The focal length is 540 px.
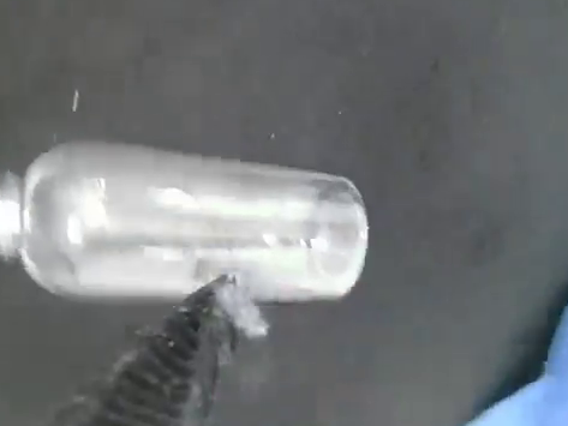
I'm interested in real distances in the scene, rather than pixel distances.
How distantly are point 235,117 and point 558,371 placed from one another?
0.203m

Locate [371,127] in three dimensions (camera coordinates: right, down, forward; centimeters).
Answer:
(3.2, -3.1, 19.9)

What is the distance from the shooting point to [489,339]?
10.87 inches

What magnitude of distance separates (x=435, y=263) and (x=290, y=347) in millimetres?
74

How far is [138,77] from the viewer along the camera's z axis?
0.534 feet

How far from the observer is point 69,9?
0.490 ft

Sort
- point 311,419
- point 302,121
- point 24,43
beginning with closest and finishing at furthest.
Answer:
point 24,43 → point 302,121 → point 311,419

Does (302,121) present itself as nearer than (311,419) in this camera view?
Yes

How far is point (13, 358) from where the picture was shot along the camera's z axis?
18.4 cm

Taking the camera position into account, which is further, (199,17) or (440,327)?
(440,327)

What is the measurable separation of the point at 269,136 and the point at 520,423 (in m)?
0.203

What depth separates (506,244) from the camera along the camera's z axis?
0.251 meters

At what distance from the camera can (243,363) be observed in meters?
0.223

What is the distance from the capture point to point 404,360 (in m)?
0.260

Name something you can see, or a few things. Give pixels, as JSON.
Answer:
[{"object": "uncapped bottle", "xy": [184, 223]}]

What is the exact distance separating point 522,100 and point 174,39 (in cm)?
14.0

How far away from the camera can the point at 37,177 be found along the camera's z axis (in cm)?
16.2

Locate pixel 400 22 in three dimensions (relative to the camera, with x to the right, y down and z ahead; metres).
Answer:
(0.040, -0.065, 0.186)
